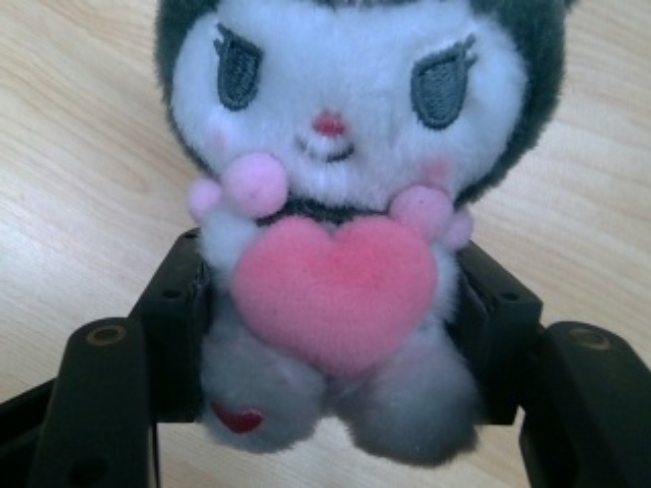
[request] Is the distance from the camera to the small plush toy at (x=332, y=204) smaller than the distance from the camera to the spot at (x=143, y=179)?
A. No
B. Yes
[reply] B.
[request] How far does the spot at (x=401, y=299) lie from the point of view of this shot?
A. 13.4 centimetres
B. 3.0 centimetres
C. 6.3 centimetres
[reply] C.
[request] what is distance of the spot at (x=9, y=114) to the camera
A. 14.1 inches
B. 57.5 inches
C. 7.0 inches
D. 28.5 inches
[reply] C.
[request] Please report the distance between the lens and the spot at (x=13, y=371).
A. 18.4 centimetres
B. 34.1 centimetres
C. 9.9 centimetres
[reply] A.
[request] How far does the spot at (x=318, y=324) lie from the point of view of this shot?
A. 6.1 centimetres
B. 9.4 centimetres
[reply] A.
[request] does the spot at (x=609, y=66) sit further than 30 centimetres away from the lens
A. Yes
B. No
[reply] B.
